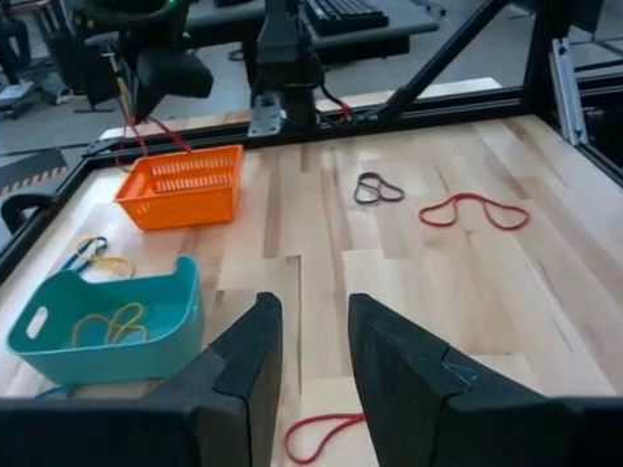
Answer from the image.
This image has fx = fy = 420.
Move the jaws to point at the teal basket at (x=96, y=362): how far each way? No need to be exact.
6 in left; 6 in down
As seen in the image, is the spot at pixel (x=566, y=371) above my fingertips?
no
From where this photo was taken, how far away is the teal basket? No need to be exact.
13 in
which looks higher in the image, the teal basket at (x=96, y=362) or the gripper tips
the gripper tips
